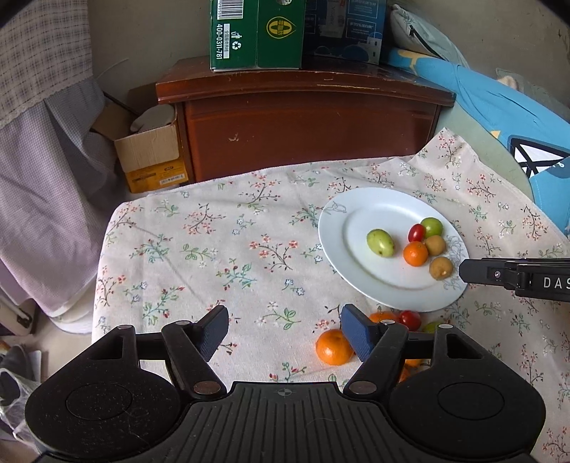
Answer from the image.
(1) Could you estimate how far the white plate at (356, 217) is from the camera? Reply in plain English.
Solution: It's about 34 cm away.
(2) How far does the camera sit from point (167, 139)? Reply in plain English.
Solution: Estimated at 43 cm.
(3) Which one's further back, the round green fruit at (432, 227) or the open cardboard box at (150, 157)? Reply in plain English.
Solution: The more distant is the open cardboard box.
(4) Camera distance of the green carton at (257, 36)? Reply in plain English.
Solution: The green carton at (257, 36) sits about 24 cm away.
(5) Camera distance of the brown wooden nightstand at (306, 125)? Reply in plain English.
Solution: The depth is 37 cm.
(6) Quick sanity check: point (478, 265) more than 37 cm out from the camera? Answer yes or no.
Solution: No.
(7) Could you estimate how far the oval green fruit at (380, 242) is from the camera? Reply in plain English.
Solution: I'd say 29 cm.
